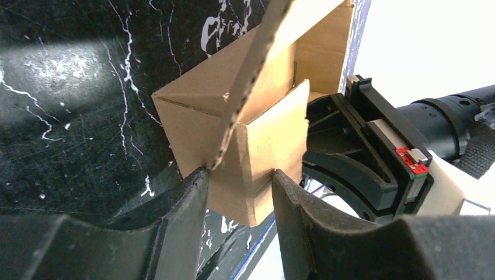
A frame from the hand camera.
How far is the box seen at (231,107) from my fingertips?
Approximately 52 mm

